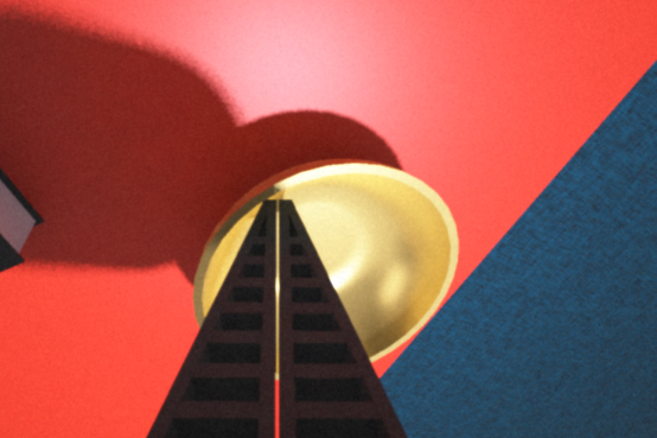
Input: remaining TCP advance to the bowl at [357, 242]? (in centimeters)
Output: 1.1
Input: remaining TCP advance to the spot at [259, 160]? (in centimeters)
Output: 1.0
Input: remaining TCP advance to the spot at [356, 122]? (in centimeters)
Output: 1.9
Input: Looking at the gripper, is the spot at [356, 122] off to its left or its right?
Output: right
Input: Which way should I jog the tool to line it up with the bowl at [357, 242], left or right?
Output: right
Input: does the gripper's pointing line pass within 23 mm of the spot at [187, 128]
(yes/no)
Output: no
